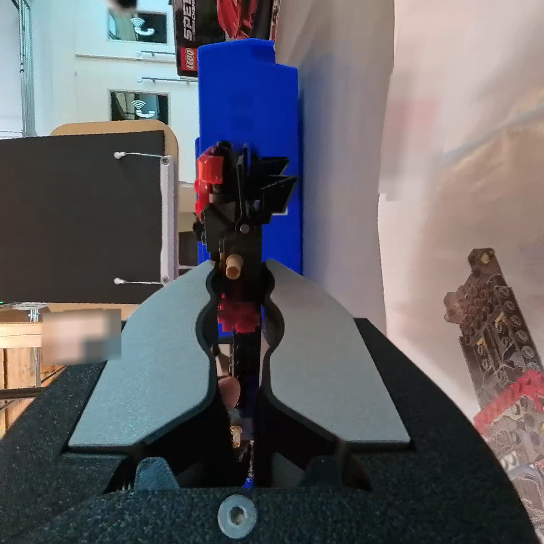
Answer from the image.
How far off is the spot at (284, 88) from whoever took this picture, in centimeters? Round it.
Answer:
around 35cm
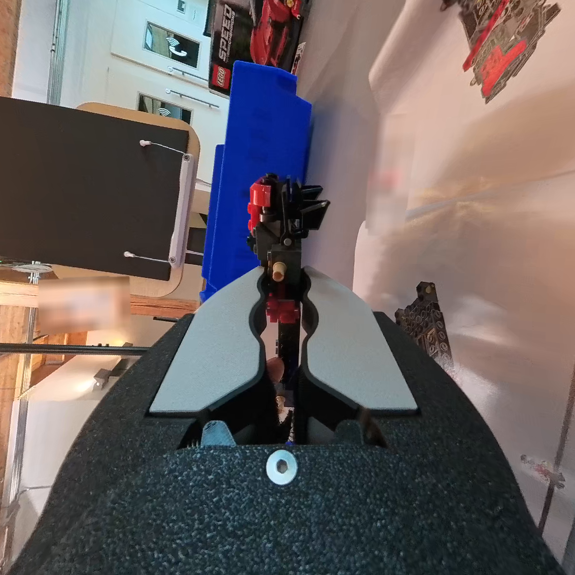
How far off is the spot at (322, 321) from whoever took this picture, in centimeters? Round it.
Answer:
around 9cm
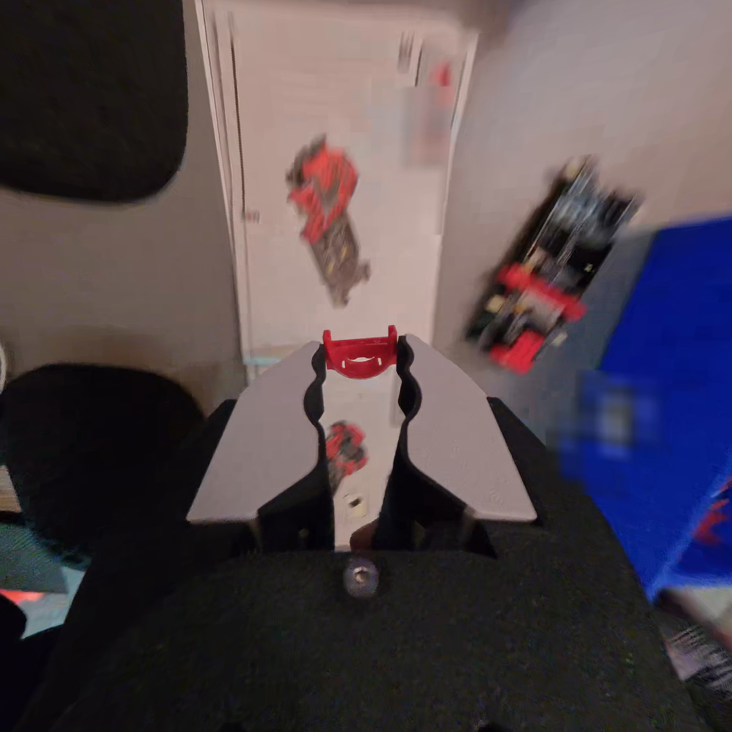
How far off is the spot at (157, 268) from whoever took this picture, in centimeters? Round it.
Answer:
around 19cm
